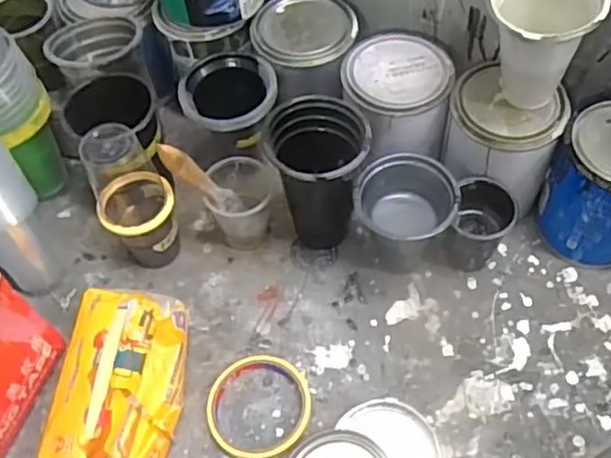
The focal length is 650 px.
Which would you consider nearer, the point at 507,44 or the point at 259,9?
the point at 507,44

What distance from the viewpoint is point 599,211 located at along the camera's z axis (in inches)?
24.16

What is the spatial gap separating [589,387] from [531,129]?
24.0 centimetres

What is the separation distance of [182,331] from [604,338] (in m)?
0.395

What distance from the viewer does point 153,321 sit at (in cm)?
59.6

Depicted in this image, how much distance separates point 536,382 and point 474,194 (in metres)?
0.187

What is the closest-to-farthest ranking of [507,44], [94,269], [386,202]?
[507,44]
[386,202]
[94,269]

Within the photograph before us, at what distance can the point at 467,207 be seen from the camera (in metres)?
0.639

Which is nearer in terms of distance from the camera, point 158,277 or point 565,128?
point 565,128

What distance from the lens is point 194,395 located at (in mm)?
603

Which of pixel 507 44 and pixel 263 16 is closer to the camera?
pixel 507 44

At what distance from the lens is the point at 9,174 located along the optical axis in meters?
0.599

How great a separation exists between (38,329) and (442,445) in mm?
365

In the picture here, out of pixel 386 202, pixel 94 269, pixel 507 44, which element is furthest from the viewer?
pixel 94 269

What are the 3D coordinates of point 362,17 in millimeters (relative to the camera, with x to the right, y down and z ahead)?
(61, -228, 702)

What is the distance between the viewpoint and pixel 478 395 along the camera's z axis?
1.907 ft

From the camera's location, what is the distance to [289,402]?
0.597 m

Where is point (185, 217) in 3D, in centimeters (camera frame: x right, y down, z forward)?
(-12.8, -1.2, 70.6)

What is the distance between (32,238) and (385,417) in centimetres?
36.8

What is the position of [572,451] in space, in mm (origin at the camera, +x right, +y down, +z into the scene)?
(229, 191, 547)

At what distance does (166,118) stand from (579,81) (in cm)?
46.3

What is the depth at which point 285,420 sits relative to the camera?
1.932 feet

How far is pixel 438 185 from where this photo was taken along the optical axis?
611 millimetres
